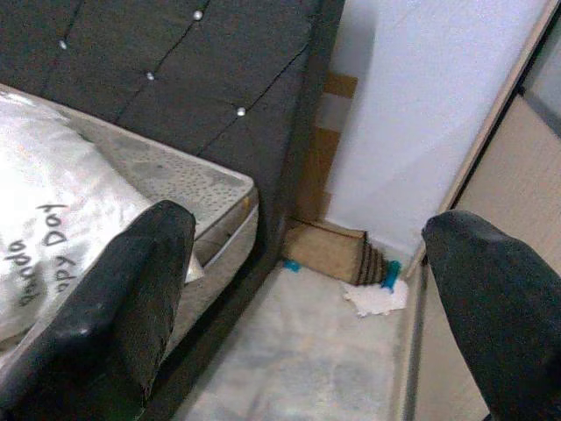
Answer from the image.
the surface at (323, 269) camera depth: 1247 millimeters
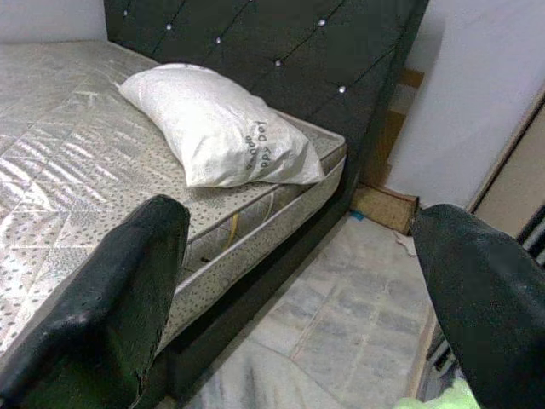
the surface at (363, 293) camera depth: 1206 millimeters
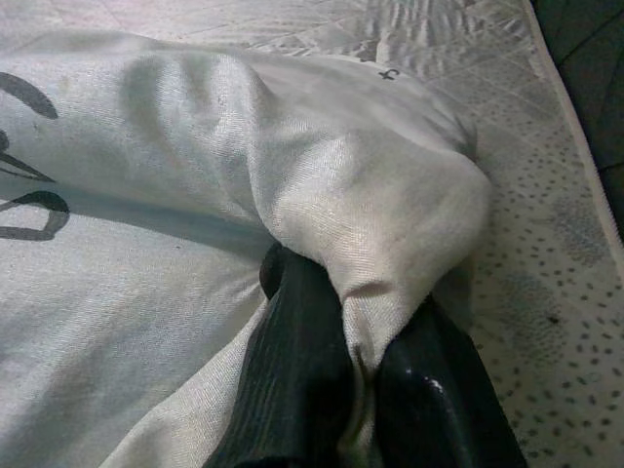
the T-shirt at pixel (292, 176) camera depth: 78 millimeters
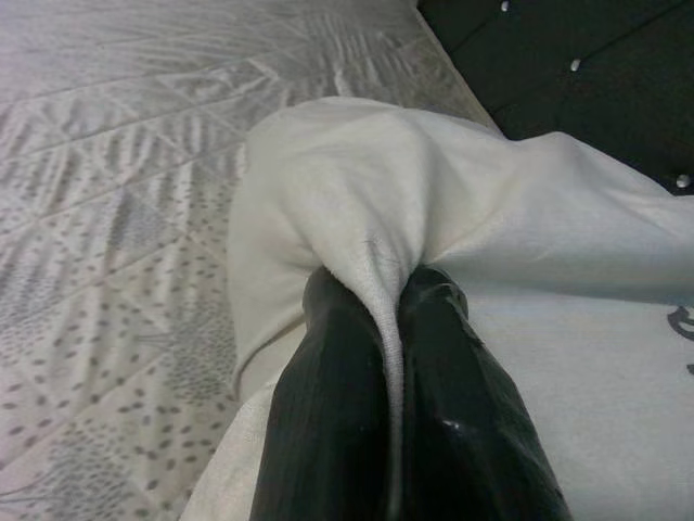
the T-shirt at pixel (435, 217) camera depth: 105 millimeters
